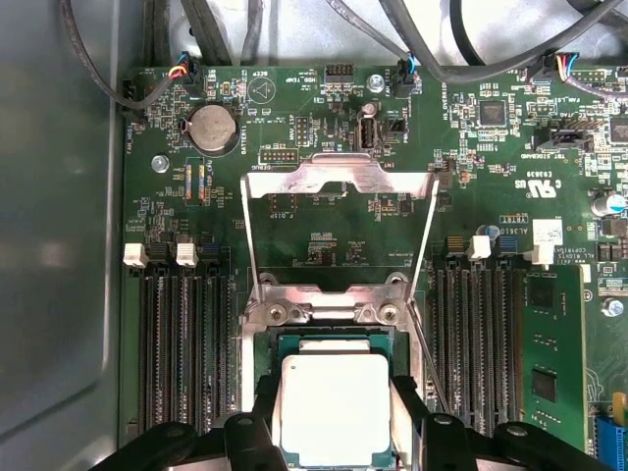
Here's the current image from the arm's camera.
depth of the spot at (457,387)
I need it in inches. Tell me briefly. The distance from the camera to the spot at (457,387) is 6.4 inches.
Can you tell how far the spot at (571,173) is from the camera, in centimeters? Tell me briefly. The spot at (571,173) is at a depth of 17.0 centimeters.
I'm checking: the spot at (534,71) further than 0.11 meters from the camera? yes
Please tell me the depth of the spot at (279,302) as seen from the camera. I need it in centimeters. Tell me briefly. The spot at (279,302) lies at roughly 16.2 centimeters from the camera.
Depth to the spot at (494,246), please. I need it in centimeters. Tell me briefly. The distance between the lens and the spot at (494,246) is 16.1 centimeters.
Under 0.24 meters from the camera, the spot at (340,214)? yes
